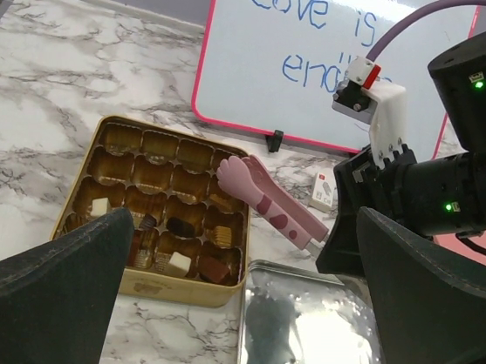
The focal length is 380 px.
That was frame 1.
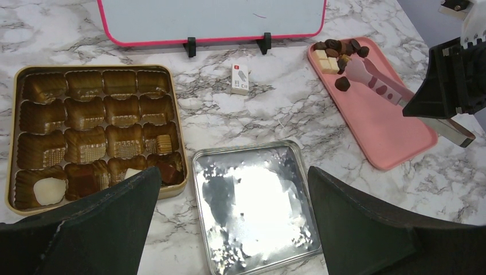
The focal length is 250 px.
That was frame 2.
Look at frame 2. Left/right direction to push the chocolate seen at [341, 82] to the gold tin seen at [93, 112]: left.
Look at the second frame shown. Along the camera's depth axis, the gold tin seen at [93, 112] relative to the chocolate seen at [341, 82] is closer.
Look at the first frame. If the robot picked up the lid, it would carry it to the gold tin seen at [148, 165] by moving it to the left in the frame.
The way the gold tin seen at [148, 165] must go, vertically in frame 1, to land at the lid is down.
